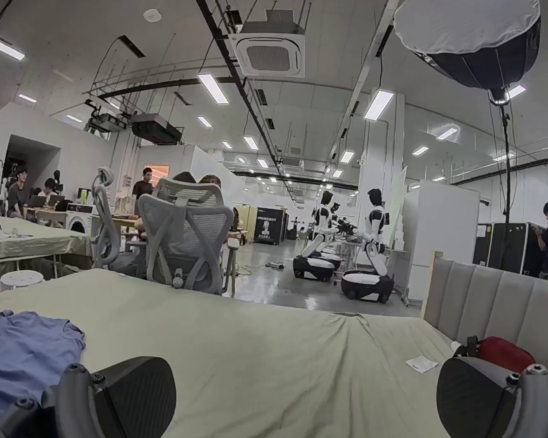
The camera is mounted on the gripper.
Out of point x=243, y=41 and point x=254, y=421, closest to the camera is point x=254, y=421.
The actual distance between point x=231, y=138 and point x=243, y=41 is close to 5.40 m.
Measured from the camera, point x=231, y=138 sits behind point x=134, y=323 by 7.22 m.
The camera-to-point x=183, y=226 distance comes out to 1.11 m.
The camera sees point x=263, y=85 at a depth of 6.42 m.
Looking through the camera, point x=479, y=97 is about 3.92 m away.
